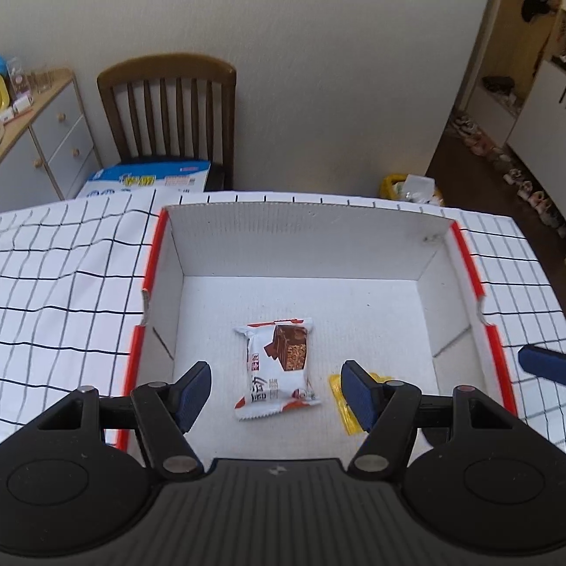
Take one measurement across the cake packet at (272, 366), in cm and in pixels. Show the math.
Physical size ≈ 8.1 cm
Endpoints: (269, 322), (277, 413)
Size in pixels = √((277 - 269)² + (413 - 322)²) = 91 px
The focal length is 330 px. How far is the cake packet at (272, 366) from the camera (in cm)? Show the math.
Distance from the camera = focal length × physical size / size in pixels = 330 × 8.1 / 91 = 29.4 cm
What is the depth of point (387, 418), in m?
0.077
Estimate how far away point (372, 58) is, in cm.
76.7
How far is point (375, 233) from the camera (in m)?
0.294
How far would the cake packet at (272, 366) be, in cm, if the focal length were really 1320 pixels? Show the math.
Distance from the camera = focal length × physical size / size in pixels = 1320 × 8.1 / 91 = 117.5 cm
